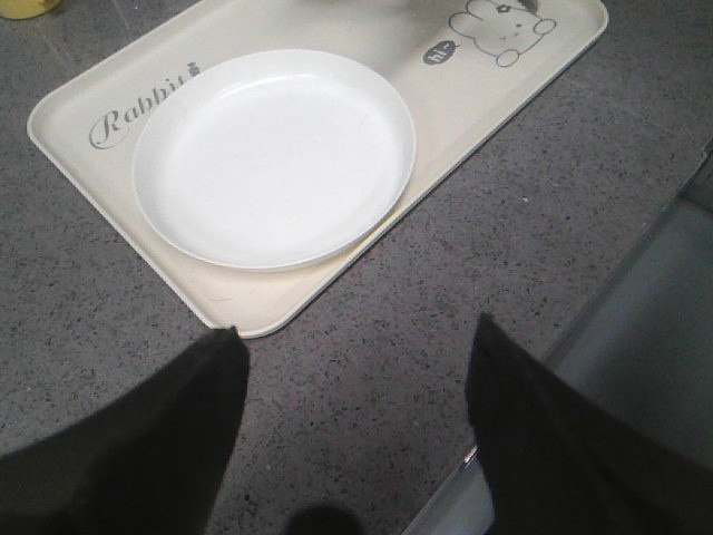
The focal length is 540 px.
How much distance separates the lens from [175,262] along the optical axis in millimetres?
334

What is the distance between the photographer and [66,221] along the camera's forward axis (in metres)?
0.362

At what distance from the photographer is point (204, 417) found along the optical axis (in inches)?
3.79

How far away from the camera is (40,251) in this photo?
1.152ft

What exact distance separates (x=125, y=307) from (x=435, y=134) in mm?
227

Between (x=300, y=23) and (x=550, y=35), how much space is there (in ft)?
0.651

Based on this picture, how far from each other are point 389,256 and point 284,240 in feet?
0.214

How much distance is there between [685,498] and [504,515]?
43 mm

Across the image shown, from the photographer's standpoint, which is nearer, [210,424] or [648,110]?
[210,424]

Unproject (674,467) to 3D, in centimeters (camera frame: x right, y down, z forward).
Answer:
(4.0, 2.9, 7.0)

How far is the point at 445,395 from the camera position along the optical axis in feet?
0.932

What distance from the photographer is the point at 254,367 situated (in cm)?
29.9

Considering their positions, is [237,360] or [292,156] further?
[292,156]

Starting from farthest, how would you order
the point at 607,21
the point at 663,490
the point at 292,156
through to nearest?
the point at 607,21 → the point at 292,156 → the point at 663,490

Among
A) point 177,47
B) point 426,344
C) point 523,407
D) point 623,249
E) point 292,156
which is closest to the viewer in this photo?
point 523,407

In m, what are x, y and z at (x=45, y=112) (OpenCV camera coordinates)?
(-0.230, -0.096, 0.405)

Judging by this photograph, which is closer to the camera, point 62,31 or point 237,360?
point 237,360

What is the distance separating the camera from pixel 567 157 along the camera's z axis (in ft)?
1.178

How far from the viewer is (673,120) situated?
36.9cm

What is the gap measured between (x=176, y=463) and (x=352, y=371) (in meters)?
0.212

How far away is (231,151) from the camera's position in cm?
37.8

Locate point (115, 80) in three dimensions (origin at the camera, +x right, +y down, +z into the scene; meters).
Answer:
(-0.189, -0.126, 0.429)

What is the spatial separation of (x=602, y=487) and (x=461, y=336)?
233mm
